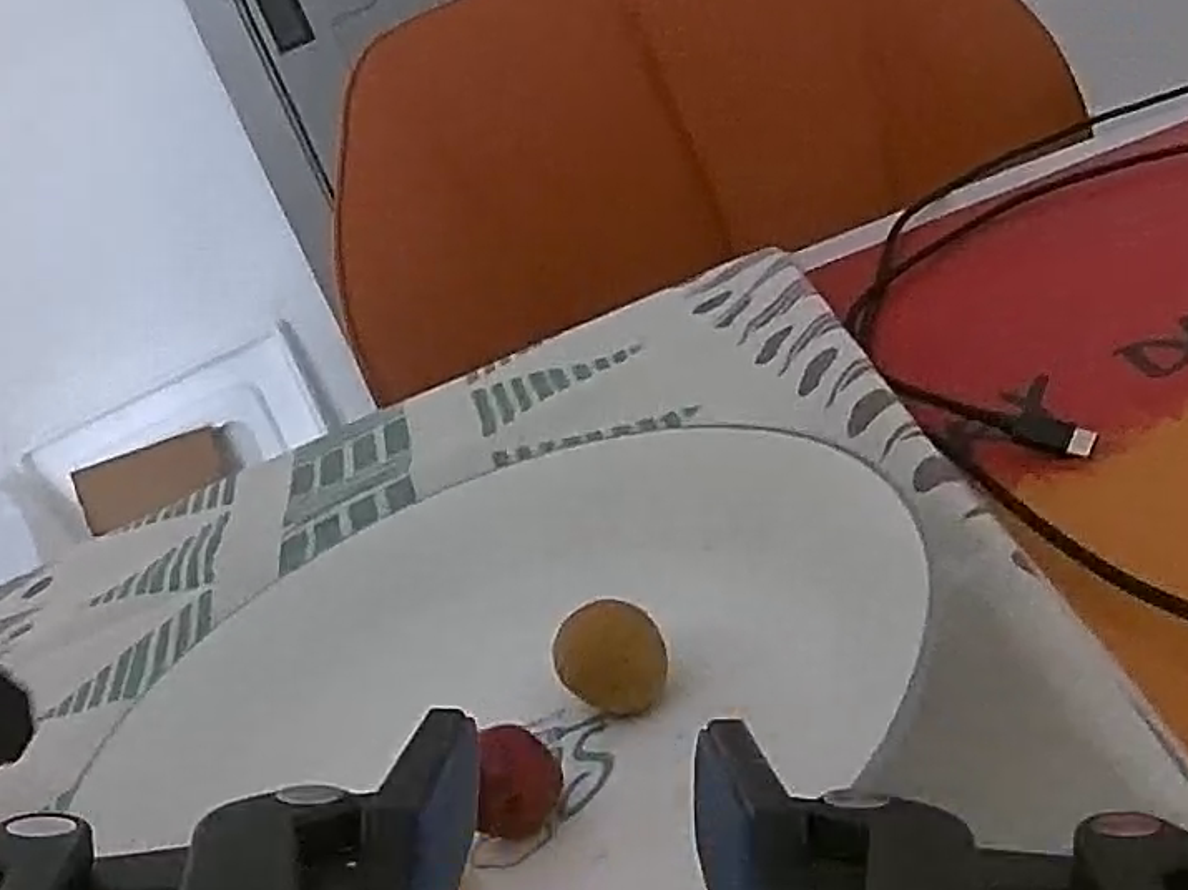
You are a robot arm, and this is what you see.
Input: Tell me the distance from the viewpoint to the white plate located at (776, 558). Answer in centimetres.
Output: Close to 28.4 centimetres.
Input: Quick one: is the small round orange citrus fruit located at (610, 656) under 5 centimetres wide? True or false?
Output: True
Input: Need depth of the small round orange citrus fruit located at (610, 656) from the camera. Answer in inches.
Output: Maybe 11.0 inches.
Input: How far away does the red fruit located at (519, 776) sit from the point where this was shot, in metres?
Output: That's 0.250 metres.
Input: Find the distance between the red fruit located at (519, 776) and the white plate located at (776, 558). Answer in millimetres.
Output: My estimate is 79 millimetres.
